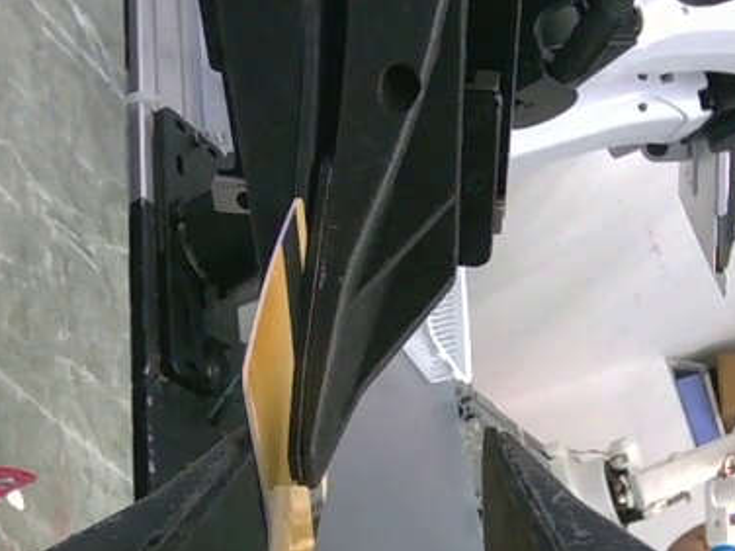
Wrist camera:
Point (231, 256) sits 528 millimeters from the camera.
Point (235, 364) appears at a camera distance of 539 millimeters.
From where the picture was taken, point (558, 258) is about 1826 millimeters away.
